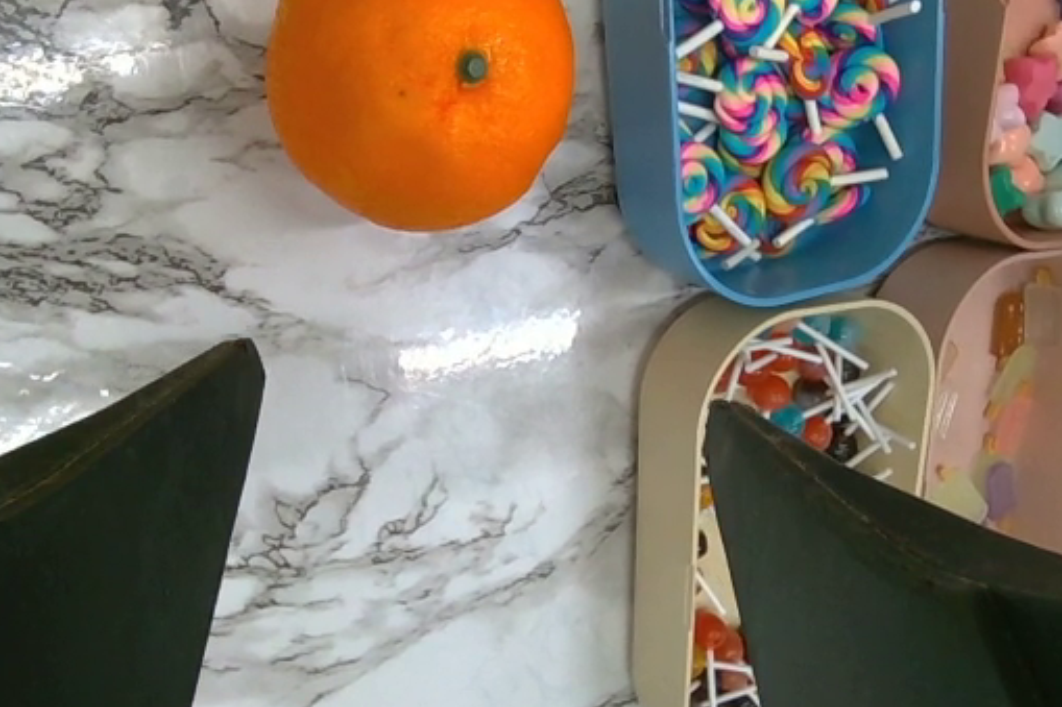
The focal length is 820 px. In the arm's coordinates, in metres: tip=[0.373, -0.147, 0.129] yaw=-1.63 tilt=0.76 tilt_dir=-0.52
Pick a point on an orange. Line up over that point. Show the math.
Orange: at (418, 74)
Spot straight below the gripper: (349, 311)
Error right in the image ≈ 0.002 m
Error up in the image ≈ 0.064 m
Image right, in the arm's axes = (cos(yaw), sin(yaw)) = (cos(-1.63), sin(-1.63)) = (-0.059, -0.998)
Image up, in the arm's axes = (-sin(yaw), cos(yaw)) = (0.998, -0.059)
Move = error right × image right + error up × image up = 0.002 × (-0.059, -0.998) + 0.064 × (0.998, -0.059) = (0.064, -0.006) m
New position = tip + move = (0.373, -0.147) + (0.064, -0.006) = (0.437, -0.153) m
Distance to move = √(0.064² + (-0.006)²) = 0.064 m
Lined up already (within 0.02 m)? 0.064 ≥ 0.02, so no
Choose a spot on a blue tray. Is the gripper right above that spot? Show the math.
Blue tray: at (846, 255)
Spot straight below the gripper: (349, 311)
Error right in the image ≈ 0.165 m
Error up in the image ≈ 0.013 m
Image right, in the arm's axes = (cos(yaw), sin(yaw)) = (cos(-1.63), sin(-1.63)) = (-0.059, -0.998)
Image up, in the arm's axes = (-sin(yaw), cos(yaw)) = (0.998, -0.059)
Move = error right × image right + error up × image up = 0.165 × (-0.059, -0.998) + 0.013 × (0.998, -0.059) = (0.003, -0.165) m
New position = tip + move = (0.373, -0.147) + (0.003, -0.165) = (0.376, -0.312) m
Distance to move = √(0.003² + (-0.165)²) = 0.165 m
Lined up (within 0.02 m)? 0.165 ≥ 0.02, so no
